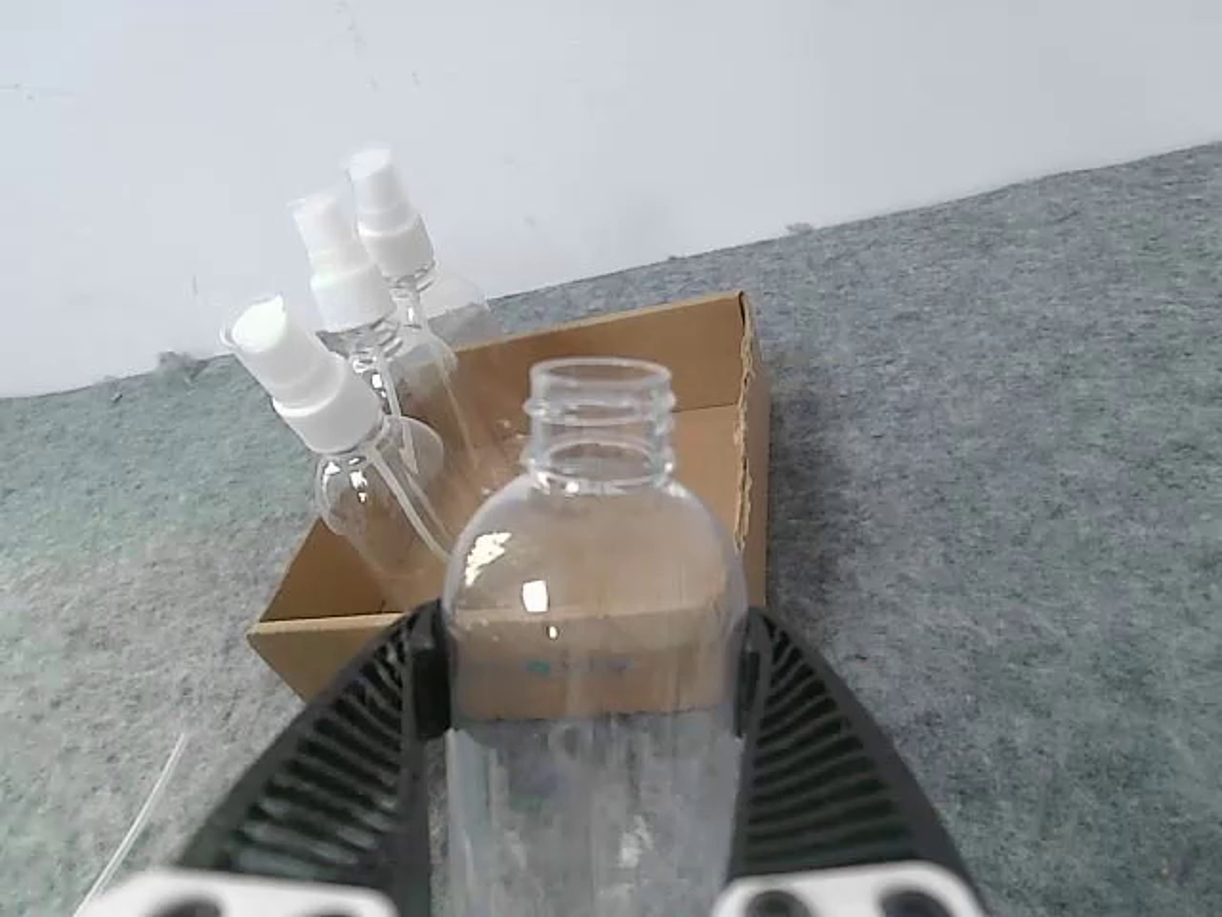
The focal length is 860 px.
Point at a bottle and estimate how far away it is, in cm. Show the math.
Location: (596, 593)
Edges: (449, 637), (739, 637)
Size in the image = 739 - 449 = 290 px
Actual size ≈ 4.1 cm
Distance = focal length · actual size / size in the image = 860 · 4.1 / 290 = 12.2 cm
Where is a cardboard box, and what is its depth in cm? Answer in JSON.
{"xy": [711, 425], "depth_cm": 36.3}
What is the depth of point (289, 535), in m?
0.40
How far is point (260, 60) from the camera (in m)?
0.44
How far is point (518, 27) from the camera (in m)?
0.41
